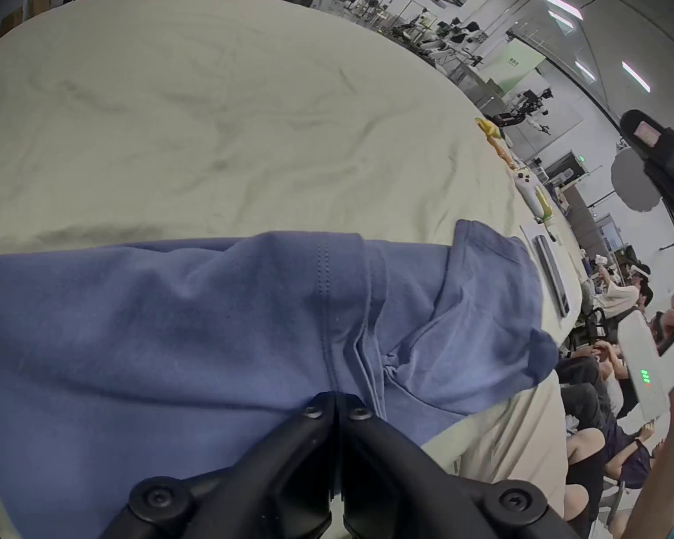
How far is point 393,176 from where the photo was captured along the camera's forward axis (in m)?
0.212

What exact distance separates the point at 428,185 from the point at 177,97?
0.239 meters

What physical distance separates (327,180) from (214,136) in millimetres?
84

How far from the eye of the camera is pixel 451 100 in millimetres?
556

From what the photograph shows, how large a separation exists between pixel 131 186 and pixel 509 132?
5261mm

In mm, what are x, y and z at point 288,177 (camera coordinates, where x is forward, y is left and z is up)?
(154, 31, 59)

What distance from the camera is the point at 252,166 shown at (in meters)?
0.144

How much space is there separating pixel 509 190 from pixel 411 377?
0.478 m

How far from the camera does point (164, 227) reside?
0.108m

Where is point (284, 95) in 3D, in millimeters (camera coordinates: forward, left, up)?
(191, 47, 157)

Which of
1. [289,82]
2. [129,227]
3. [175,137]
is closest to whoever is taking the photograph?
[129,227]

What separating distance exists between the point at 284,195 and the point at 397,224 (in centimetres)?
8.9

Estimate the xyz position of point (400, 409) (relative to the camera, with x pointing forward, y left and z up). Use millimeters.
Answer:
(102, -29, -64)

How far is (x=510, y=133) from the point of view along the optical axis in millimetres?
3460

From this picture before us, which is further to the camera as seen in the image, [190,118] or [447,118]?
[447,118]

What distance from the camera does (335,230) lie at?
0.159 metres

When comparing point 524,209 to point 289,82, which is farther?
point 524,209

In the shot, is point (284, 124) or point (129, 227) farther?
point (284, 124)

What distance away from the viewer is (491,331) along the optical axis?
0.432ft

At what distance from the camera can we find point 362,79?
294 mm

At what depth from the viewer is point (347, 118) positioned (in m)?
0.219

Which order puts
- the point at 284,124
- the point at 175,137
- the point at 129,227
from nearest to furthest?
the point at 129,227 < the point at 175,137 < the point at 284,124

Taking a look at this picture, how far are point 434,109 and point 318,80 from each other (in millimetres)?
271
